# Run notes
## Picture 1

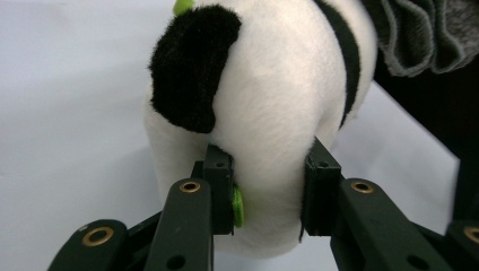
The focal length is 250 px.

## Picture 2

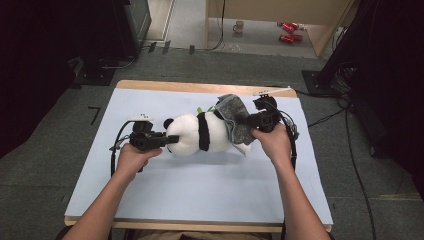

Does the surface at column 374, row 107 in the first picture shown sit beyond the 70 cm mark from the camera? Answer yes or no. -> no
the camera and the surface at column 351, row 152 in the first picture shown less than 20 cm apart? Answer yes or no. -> no
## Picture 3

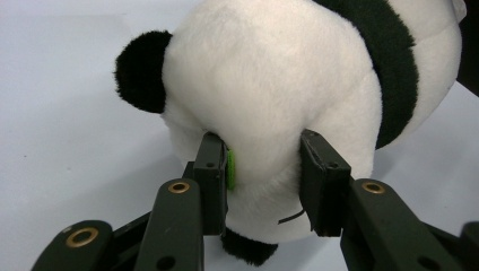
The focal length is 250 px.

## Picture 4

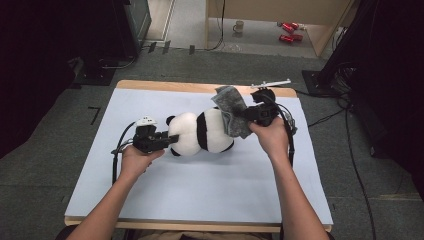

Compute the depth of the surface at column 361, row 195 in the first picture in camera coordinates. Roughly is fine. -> Roughly 7 cm from the viewpoint.
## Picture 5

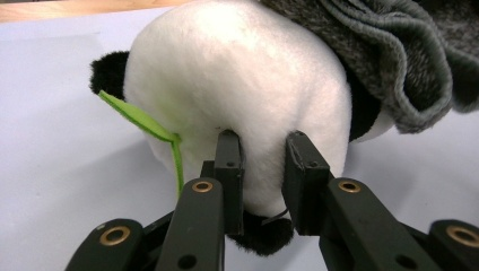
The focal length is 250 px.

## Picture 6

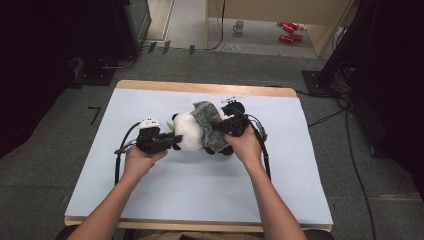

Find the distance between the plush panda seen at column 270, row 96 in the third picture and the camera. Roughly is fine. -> Close to 10 cm.
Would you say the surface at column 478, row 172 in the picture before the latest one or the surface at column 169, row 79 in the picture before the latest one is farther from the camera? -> The surface at column 478, row 172 in the picture before the latest one is deeper.
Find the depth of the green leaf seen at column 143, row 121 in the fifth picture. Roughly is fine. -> Roughly 11 cm.
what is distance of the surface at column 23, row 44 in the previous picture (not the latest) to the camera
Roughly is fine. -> 22 cm.
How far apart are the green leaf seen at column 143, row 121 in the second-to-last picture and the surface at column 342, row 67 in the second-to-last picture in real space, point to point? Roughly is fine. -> Somewhere around 10 cm.
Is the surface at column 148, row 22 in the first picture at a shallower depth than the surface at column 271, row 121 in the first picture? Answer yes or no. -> no
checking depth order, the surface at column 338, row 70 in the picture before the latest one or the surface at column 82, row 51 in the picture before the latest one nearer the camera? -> That's the surface at column 338, row 70 in the picture before the latest one.
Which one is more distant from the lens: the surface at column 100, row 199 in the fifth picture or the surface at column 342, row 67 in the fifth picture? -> The surface at column 100, row 199 in the fifth picture, it's more distant.
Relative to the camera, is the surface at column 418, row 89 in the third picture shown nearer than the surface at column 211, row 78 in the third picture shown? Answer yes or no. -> no
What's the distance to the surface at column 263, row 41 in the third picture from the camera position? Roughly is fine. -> Depth: 10 cm.
